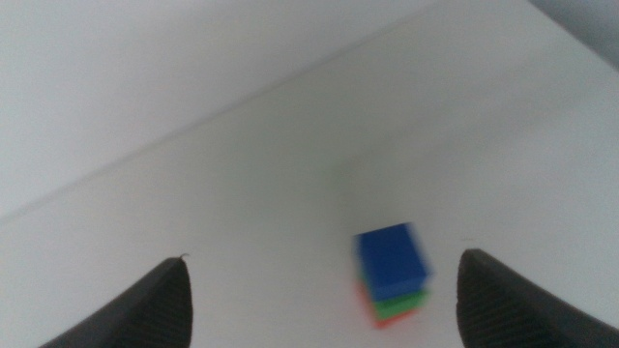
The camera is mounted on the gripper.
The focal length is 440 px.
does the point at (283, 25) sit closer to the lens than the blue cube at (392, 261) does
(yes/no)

no

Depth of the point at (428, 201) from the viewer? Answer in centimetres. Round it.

Estimated at 57 centimetres.

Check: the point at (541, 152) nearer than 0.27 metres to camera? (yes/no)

no

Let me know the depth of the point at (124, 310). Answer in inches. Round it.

It's 3 inches away.

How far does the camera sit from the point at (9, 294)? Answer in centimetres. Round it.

54 centimetres.

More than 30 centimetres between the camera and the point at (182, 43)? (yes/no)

yes

